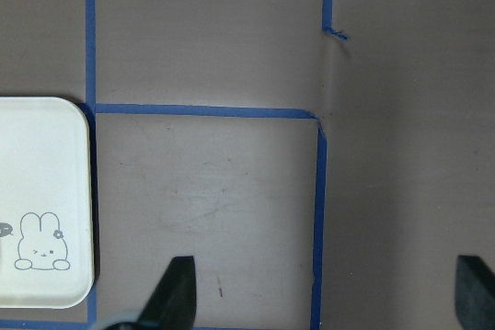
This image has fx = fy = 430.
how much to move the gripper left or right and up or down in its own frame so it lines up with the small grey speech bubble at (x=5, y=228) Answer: The gripper should go 12.7 inches left and 3.9 inches down.
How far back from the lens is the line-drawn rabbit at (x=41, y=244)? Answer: 17.7 inches from the camera.
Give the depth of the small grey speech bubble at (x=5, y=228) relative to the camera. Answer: It's 17.6 inches away.
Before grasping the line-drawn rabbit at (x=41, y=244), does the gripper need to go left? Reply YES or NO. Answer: YES.
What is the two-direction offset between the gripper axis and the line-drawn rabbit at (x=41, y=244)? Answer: To line the gripper up with the line-drawn rabbit at (x=41, y=244) in its own frame, it should move 11.2 inches left and 4.6 inches down.
